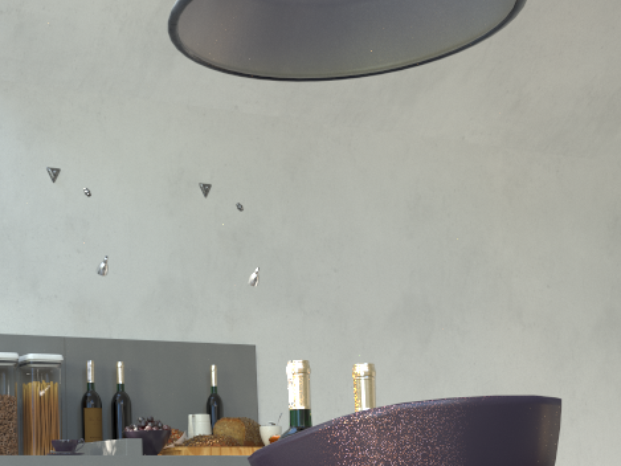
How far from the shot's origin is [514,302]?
5.10 metres

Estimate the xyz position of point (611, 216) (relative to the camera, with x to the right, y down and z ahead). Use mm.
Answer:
(1280, -50, 5513)

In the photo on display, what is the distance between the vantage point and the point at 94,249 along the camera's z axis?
159 inches

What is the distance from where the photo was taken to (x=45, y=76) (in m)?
4.04

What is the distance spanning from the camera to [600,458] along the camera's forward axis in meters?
5.20

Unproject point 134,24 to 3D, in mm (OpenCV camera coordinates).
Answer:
(-598, -718, 4083)

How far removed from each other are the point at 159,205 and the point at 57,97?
0.53 m

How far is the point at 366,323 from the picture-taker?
4642 mm

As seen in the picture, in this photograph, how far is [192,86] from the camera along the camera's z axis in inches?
171

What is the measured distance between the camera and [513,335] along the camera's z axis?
506cm

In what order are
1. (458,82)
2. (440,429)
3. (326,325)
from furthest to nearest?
(458,82) → (326,325) → (440,429)

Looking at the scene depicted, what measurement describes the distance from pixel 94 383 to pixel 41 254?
0.48 m

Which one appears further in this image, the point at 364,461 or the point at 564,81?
the point at 564,81

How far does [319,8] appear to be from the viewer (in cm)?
169

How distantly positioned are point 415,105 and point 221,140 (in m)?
0.86

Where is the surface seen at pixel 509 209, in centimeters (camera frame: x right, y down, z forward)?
(81, -8, 518)

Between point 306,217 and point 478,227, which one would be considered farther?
point 478,227

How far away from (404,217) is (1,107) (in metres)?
1.72

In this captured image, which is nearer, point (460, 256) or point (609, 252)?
point (460, 256)

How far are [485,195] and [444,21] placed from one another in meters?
3.51

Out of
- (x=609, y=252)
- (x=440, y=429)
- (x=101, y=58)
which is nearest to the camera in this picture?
(x=440, y=429)

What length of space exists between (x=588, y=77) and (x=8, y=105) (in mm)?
2468

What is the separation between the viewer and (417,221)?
4.89 m
